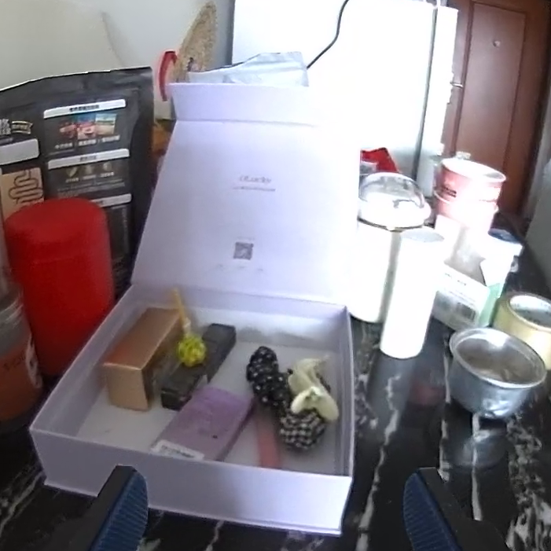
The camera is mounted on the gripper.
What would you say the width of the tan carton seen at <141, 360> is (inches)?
My estimate is 2 in.
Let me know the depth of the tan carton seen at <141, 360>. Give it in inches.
Its depth is about 15 in.
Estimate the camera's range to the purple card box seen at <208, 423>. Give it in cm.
The camera is 37 cm from the purple card box seen at <208, 423>.
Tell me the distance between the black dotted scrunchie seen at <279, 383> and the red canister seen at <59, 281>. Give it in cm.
Best guess: 21 cm.
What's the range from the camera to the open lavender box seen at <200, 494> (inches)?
Roughly 12 in from the viewpoint.
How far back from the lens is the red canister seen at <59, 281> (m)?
Approximately 0.38 m.
